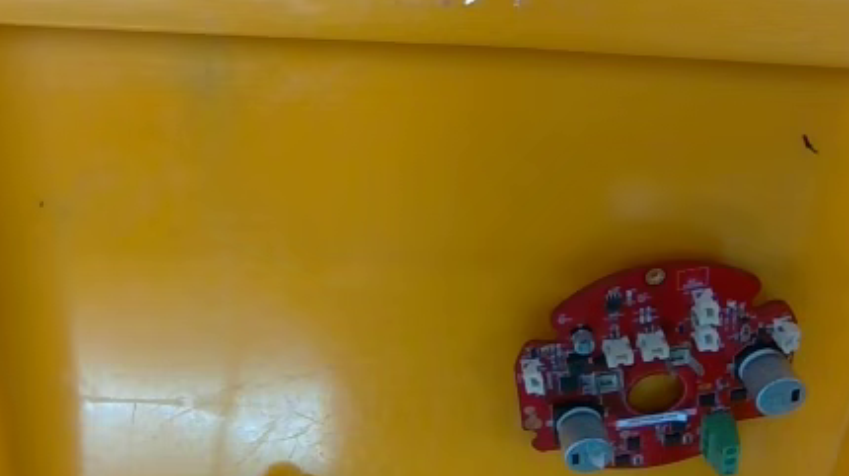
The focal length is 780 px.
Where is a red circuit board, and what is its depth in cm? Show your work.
Position in the image: (664, 313)
Edge pixels: (518, 392), (796, 336)
Size in the image = √((796 - 518)² + (392 - 336)²) = 284 px
Physical size ≈ 9.0 cm
Distance from the camera = focal length × physical size / size in the image = 780 × 9.0 / 284 = 24.7 cm
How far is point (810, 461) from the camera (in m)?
0.284
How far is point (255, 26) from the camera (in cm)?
15.7
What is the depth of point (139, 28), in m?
0.158
